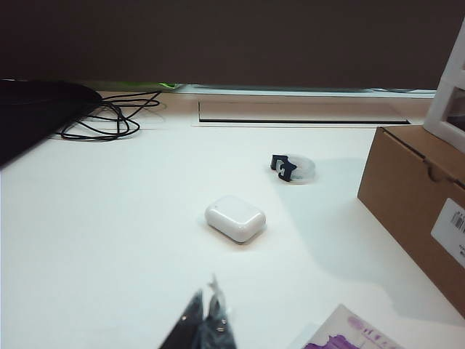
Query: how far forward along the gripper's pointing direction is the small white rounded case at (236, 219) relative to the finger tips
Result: 18.6 centimetres
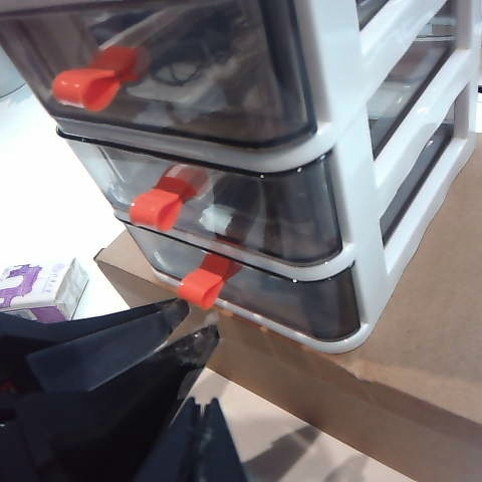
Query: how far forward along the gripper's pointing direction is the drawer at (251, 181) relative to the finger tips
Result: 7.6 centimetres
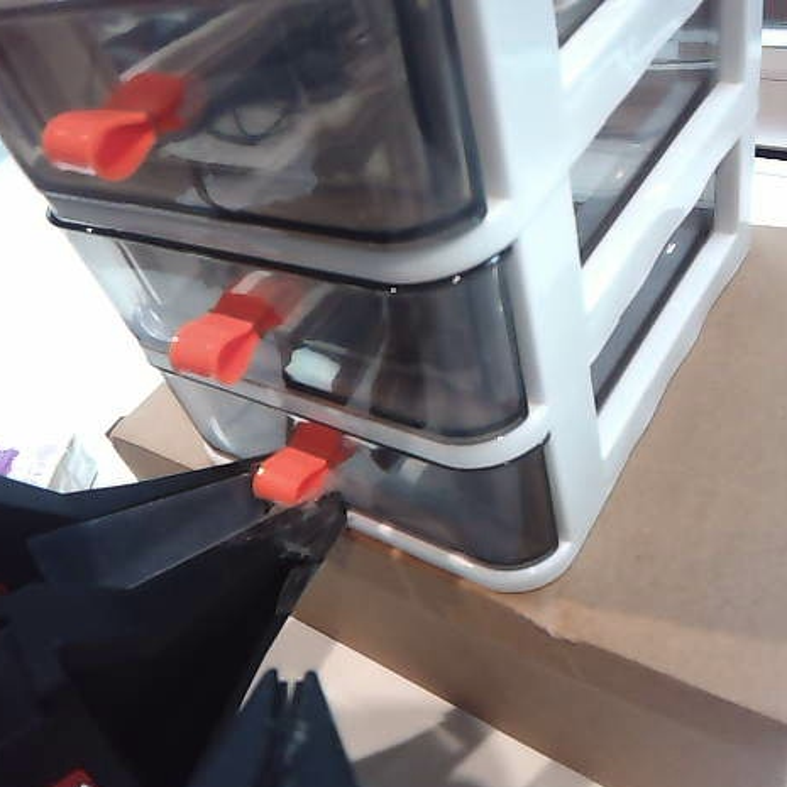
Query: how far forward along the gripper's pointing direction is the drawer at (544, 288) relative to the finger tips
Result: 7.6 centimetres
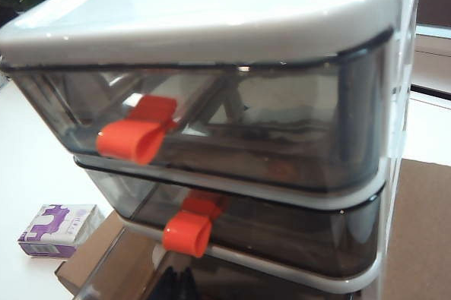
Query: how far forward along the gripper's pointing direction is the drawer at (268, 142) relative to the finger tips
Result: 1.9 centimetres
